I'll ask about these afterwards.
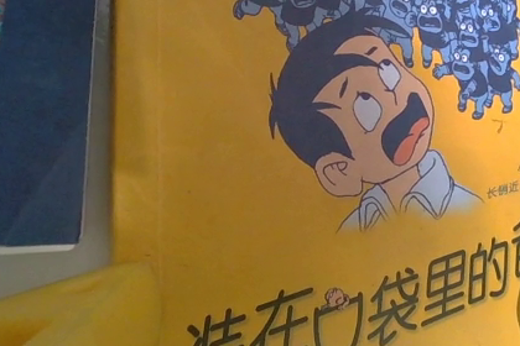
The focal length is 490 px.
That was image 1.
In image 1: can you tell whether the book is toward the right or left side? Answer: right
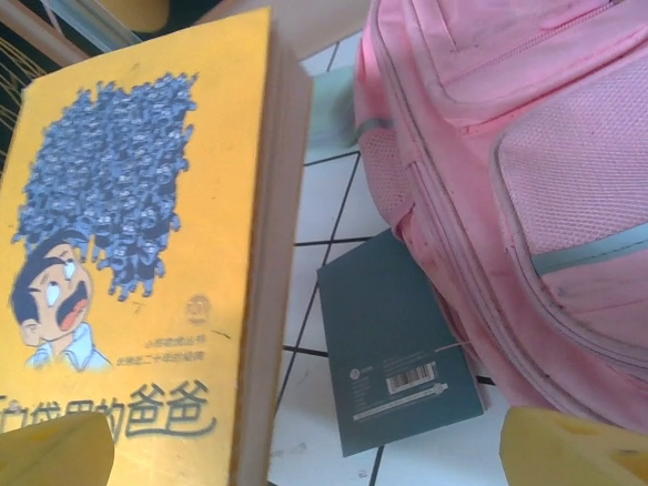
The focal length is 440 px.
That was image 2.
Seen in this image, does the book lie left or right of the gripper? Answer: left
